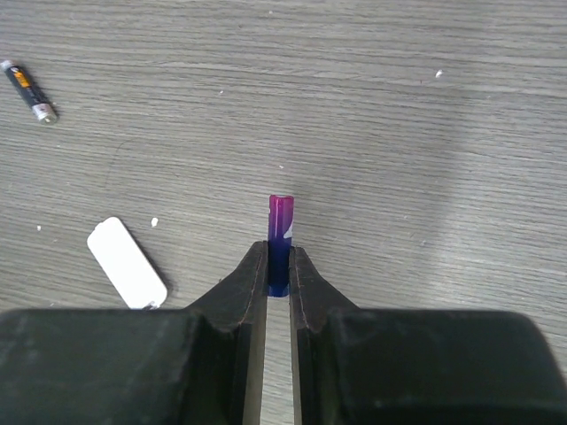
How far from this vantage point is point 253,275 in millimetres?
107

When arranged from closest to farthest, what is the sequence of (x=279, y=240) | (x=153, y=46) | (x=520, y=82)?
(x=279, y=240)
(x=520, y=82)
(x=153, y=46)

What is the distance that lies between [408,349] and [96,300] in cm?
22.5

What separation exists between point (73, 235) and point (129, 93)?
9.4 cm

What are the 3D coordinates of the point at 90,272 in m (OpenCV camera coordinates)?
(-0.119, 0.037, 0.212)

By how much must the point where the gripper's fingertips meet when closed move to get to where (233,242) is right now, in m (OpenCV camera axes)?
(-0.026, -0.001, 0.045)

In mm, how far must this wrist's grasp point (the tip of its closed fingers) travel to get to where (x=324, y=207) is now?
47

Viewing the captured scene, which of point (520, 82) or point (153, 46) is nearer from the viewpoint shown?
point (520, 82)

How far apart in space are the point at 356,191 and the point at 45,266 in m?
0.197

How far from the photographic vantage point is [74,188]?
0.210m

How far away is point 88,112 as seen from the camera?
20.4 centimetres

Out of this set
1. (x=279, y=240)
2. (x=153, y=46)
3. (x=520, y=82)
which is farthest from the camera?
(x=153, y=46)

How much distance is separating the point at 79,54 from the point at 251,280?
0.616 feet

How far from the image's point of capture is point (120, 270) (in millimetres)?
205

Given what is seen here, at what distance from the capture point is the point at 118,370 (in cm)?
3.1

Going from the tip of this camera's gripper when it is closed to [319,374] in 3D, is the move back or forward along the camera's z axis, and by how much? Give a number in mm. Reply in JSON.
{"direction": "back", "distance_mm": 94}

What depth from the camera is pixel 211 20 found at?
0.616ft

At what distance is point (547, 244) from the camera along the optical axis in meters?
0.167

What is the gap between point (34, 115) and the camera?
0.660ft

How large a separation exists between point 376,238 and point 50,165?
7.83 inches

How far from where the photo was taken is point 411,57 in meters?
0.172

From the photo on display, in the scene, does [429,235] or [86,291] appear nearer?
[429,235]

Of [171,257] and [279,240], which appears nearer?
[279,240]

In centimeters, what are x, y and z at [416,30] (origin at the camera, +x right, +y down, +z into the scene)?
(6.5, -9.0, 17.0)

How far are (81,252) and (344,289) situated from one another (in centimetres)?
16.0

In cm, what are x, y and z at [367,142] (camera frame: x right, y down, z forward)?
(4.2, -3.6, 17.8)

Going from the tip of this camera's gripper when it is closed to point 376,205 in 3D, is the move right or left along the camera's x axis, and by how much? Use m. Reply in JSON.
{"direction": "right", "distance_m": 0.051}
